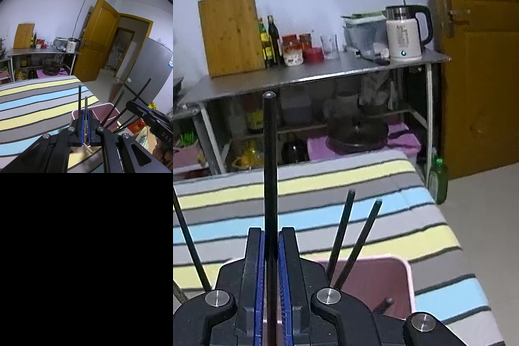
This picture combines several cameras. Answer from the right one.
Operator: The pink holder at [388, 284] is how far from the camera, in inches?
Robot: The depth of the pink holder at [388, 284] is 9.1 inches.
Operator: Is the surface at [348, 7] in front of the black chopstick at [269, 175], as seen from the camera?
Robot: nope
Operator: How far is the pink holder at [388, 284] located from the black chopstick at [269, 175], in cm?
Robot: A string stretched from the pink holder at [388, 284] to the black chopstick at [269, 175] would measure 16.9 centimeters.
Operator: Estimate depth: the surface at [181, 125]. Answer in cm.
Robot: The estimated depth of the surface at [181, 125] from the camera is 118.2 centimeters.
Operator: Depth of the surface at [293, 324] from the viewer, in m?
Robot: Measured from the camera, the surface at [293, 324] is 0.072 meters away.
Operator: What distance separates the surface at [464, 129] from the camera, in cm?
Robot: The range from the camera to the surface at [464, 129] is 152.3 centimeters.
